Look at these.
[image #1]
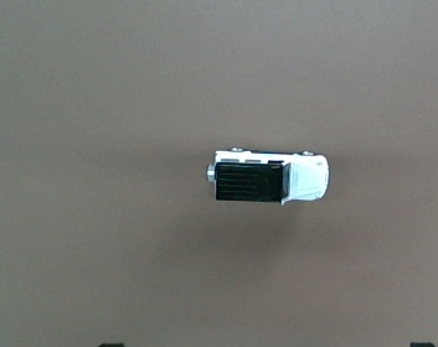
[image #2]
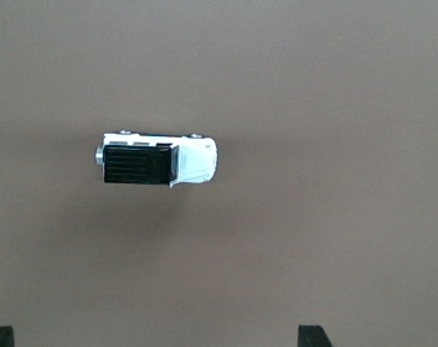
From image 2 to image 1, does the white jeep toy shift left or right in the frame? right
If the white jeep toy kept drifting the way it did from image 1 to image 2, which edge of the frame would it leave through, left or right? left
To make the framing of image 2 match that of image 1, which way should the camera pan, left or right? left
